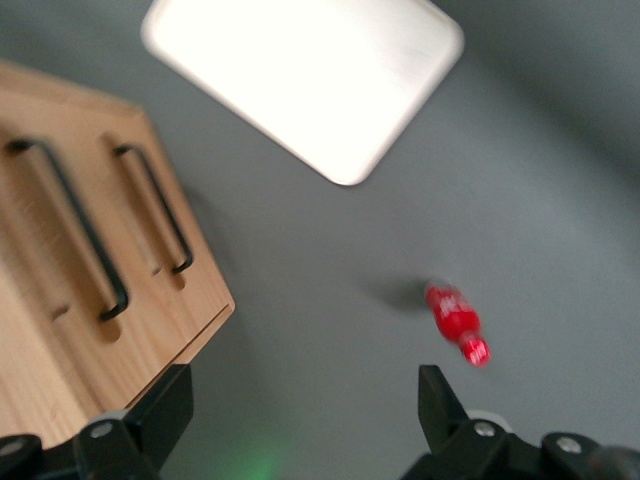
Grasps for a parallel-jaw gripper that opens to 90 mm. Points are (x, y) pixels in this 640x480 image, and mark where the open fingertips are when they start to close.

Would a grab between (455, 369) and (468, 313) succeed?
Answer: Yes

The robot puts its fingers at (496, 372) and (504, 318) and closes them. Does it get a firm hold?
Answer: No

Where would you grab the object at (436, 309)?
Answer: [[448, 346], [489, 334]]

